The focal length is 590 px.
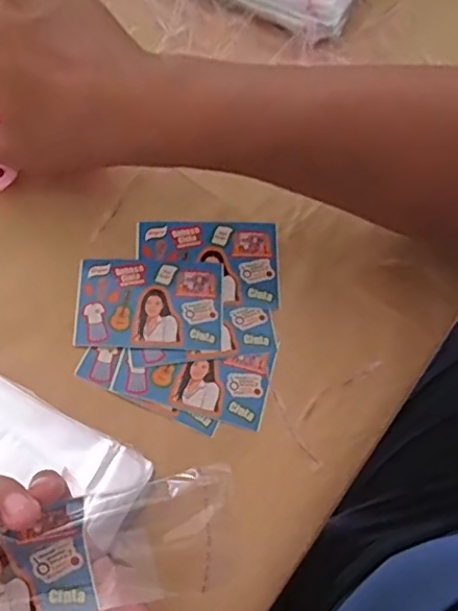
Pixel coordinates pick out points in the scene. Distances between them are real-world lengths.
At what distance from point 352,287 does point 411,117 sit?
10.5 centimetres

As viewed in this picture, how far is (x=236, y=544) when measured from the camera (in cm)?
31.0

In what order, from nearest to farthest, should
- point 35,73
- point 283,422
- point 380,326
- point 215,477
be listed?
point 215,477
point 35,73
point 283,422
point 380,326

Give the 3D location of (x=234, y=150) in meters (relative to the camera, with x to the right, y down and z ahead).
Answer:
(0.001, -0.080, 0.327)

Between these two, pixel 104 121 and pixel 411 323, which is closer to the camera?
pixel 104 121

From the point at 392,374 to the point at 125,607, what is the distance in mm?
212

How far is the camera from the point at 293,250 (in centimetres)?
39.6

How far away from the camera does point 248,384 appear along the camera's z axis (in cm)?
35.3

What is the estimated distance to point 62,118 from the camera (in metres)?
0.315

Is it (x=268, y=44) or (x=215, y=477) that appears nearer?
(x=215, y=477)

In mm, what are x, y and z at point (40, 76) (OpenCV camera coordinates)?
(-97, -115, 308)

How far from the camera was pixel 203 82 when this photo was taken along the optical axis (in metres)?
0.313

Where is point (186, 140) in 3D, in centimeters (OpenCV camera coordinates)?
(-2.3, -8.4, 31.7)

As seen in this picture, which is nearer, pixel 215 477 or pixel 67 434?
pixel 215 477

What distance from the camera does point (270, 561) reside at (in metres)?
0.312

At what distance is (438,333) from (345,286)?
2.50 inches

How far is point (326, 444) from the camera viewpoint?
339 mm

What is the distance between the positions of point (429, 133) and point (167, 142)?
13.2 centimetres

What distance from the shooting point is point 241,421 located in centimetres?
34.2

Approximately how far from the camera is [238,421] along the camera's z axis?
13.47 inches

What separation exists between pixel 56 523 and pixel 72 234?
0.204 metres

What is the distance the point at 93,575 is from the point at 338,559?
0.315 metres

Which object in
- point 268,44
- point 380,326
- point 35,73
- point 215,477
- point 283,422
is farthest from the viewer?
point 268,44
